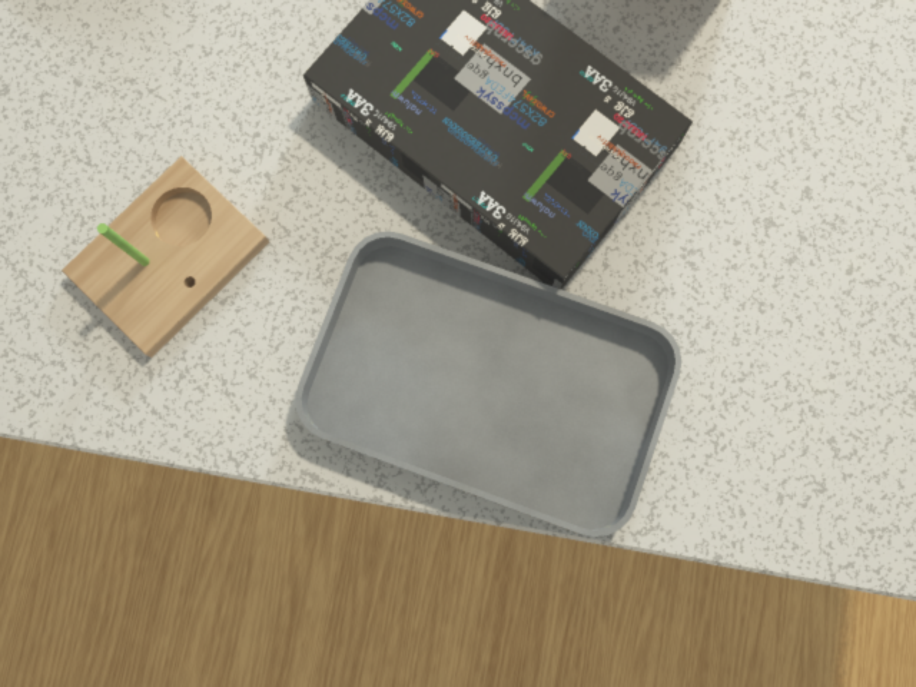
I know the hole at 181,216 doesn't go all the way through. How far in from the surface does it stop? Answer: about 8 millimeters
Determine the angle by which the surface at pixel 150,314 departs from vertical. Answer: about 90 degrees
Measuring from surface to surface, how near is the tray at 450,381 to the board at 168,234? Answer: about 47 millimeters
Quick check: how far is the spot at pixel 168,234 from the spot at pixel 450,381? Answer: about 171 millimeters
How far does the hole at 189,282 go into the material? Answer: about 8 millimeters
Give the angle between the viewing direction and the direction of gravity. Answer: about 10 degrees
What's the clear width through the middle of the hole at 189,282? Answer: about 6 millimeters
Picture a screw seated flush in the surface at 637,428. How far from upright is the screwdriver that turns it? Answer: about 0 degrees
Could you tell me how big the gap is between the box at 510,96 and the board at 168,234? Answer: about 72 millimeters
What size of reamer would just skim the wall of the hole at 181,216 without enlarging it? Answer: about 32 millimeters
